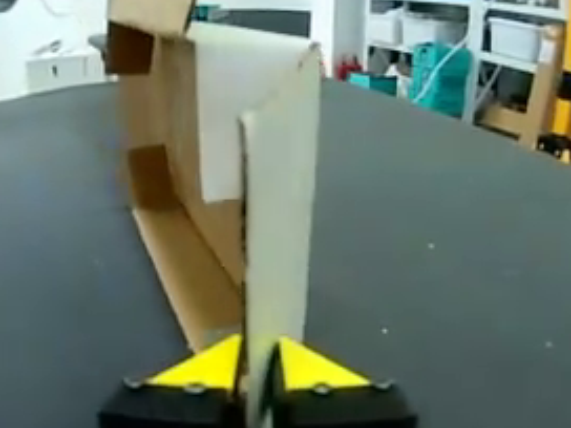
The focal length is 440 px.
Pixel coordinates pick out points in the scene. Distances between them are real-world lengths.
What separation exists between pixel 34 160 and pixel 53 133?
10.2 cm

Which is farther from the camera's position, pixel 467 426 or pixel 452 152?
pixel 452 152

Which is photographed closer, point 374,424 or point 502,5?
point 374,424

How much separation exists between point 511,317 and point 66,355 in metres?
0.23

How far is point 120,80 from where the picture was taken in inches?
12.72

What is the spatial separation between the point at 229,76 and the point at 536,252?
274 millimetres

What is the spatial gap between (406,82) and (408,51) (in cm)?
26.8

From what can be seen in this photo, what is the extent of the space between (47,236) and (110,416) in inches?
9.83

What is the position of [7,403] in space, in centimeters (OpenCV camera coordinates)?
(-11.8, 8.7, 15.1)

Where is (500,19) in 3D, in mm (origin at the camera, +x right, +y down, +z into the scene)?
(1406, -1197, 2379)

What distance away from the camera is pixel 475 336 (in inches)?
8.33

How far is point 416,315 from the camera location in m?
0.23

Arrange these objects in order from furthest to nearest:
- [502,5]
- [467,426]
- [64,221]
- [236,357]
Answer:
[502,5]
[64,221]
[467,426]
[236,357]

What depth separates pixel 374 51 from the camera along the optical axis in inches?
139.67

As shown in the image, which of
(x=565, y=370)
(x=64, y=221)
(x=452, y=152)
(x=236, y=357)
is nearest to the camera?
(x=236, y=357)

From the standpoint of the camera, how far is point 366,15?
11.349 feet

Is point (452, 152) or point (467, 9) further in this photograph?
point (467, 9)

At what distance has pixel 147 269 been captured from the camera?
10.08 inches

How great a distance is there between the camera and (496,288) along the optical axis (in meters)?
0.25

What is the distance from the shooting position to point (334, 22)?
135.06 inches

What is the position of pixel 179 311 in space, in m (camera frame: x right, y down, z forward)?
(-0.055, 0.052, 0.222)

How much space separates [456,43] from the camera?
284.4cm

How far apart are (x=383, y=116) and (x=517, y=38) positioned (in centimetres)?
235.1
